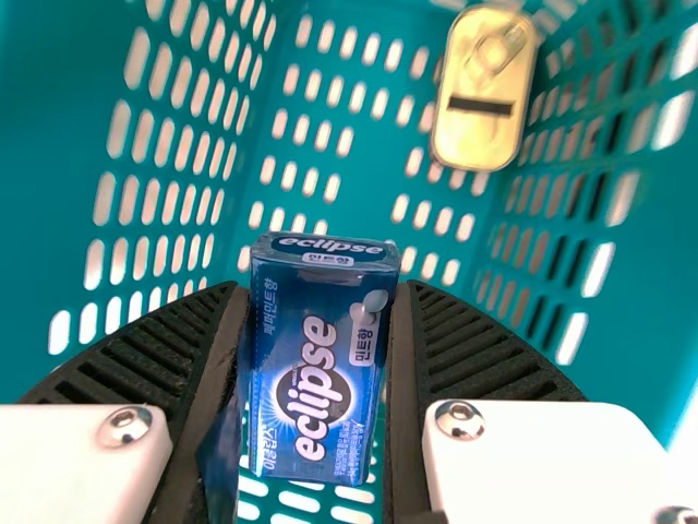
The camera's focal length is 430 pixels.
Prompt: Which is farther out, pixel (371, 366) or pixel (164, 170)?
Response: pixel (164, 170)

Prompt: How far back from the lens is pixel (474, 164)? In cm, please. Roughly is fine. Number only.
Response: 28

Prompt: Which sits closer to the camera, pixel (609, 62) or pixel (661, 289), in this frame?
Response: pixel (661, 289)

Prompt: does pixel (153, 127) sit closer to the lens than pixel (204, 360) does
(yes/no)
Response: no

